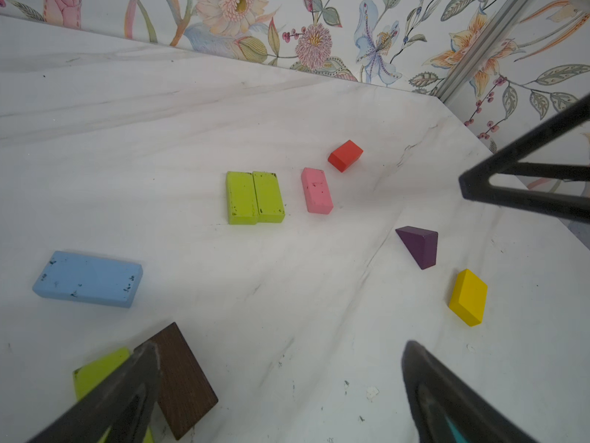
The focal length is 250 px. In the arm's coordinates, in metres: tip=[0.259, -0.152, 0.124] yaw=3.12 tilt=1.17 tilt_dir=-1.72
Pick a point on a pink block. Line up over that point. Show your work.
Pink block: pixel (318, 197)
Spot straight below the gripper: (230, 393)
Gap right in the picture ≈ 0.082 m
Gap up in the picture ≈ 0.190 m
Picture right, in the arm's axes = (cos(yaw), sin(yaw)) = (cos(3.12), sin(3.12)) = (-1.000, 0.022)
Picture up, in the arm's axes = (-sin(yaw), cos(yaw)) = (-0.022, -1.000)
Move = gap right × picture right + gap up × picture up = 0.082 × (-1.000, 0.022) + 0.190 × (-0.022, -1.000) = (-0.086, -0.188) m
New position = tip + move = (0.259, -0.152) + (-0.086, -0.188) = (0.173, -0.340) m
Distance to move = √((-0.086)² + (-0.188)²) = 0.207 m
Lined up before the move (within 0.02 m)? 0.207 ≥ 0.02, so no
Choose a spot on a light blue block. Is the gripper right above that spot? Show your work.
Light blue block: pixel (77, 277)
Spot straight below the gripper: (230, 393)
Gap right in the picture ≈ -0.121 m
Gap up in the picture ≈ 0.062 m
Picture right, in the arm's axes = (cos(yaw), sin(yaw)) = (cos(3.12), sin(3.12)) = (-1.000, 0.022)
Picture up, in the arm's axes = (-sin(yaw), cos(yaw)) = (-0.022, -1.000)
Move = gap right × picture right + gap up × picture up = -0.121 × (-1.000, 0.022) + 0.062 × (-0.022, -1.000) = (0.120, -0.065) m
New position = tip + move = (0.259, -0.152) + (0.120, -0.065) = (0.379, -0.217) m
Distance to move = √(0.120² + (-0.065)²) = 0.136 m
Lined up (within 0.02 m)? 0.136 ≥ 0.02, so no
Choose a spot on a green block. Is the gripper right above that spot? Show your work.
Green block: pixel (271, 209)
Spot straight below the gripper: (230, 393)
Gap right in the picture ≈ 0.024 m
Gap up in the picture ≈ 0.158 m
Picture right, in the arm's axes = (cos(yaw), sin(yaw)) = (cos(3.12), sin(3.12)) = (-1.000, 0.022)
Picture up, in the arm's axes = (-sin(yaw), cos(yaw)) = (-0.022, -1.000)
Move = gap right × picture right + gap up × picture up = 0.024 × (-1.000, 0.022) + 0.158 × (-0.022, -1.000) = (-0.027, -0.157) m
New position = tip + move = (0.259, -0.152) + (-0.027, -0.157) = (0.232, -0.309) m
Distance to move = √((-0.027)² + (-0.157)²) = 0.159 m
Lined up (within 0.02 m)? 0.159 ≥ 0.02, so no
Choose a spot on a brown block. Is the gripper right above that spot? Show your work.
Brown block: pixel (187, 399)
Spot straight below the gripper: (230, 393)
Gap right in the picture ≈ -0.029 m
Gap up in the picture ≈ -0.005 m
Picture right, in the arm's axes = (cos(yaw), sin(yaw)) = (cos(3.12), sin(3.12)) = (-1.000, 0.022)
Picture up, in the arm's axes = (-sin(yaw), cos(yaw)) = (-0.022, -1.000)
Move = gap right × picture right + gap up × picture up = -0.029 × (-1.000, 0.022) + (-0.005) × (-0.022, -1.000) = (0.029, 0.004) m
New position = tip + move = (0.259, -0.152) + (0.029, 0.004) = (0.288, -0.148) m
Distance to move = √(0.029² + 0.004²) = 0.029 m
Lined up (within 0.02 m)? 0.029 ≥ 0.02, so no
